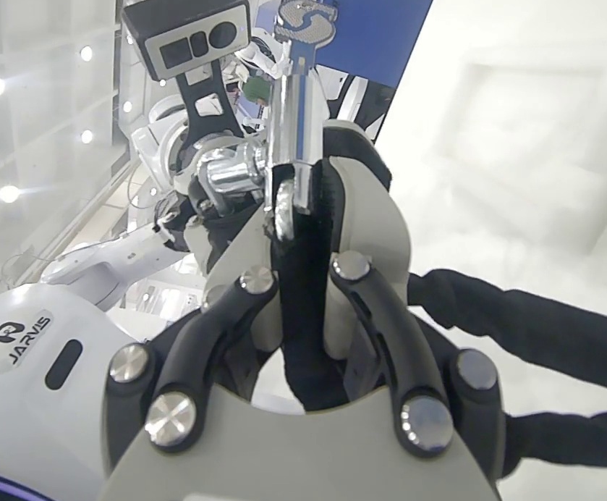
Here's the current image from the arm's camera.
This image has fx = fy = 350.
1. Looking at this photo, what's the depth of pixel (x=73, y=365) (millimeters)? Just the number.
460
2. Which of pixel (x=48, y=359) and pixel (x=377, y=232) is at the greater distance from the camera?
pixel (x=48, y=359)
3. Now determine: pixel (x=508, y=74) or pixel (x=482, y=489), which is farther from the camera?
pixel (x=508, y=74)
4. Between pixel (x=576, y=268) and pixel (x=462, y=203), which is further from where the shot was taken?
pixel (x=462, y=203)
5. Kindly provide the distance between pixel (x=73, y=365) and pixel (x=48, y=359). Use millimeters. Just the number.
33
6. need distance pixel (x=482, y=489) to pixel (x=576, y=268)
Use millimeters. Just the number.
304
